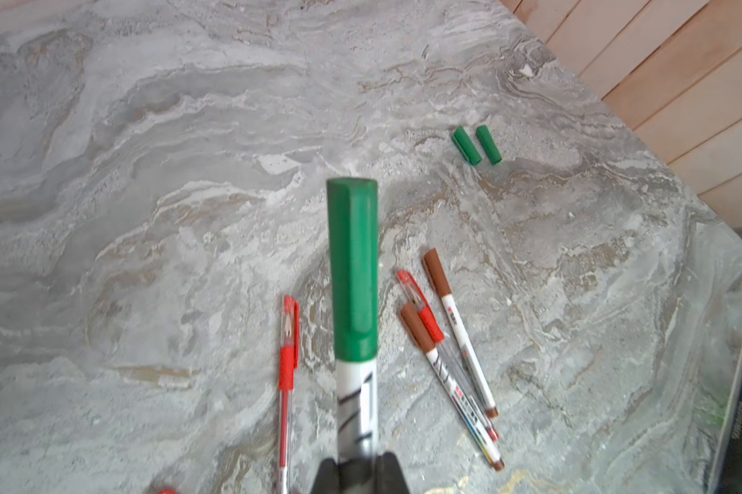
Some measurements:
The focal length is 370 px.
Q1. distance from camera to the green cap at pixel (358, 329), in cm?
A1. 7.1cm.

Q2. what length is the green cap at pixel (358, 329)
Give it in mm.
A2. 33mm.

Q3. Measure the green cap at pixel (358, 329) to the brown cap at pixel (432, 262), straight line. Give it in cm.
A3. 26.7cm.

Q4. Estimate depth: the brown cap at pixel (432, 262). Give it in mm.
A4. 330mm.

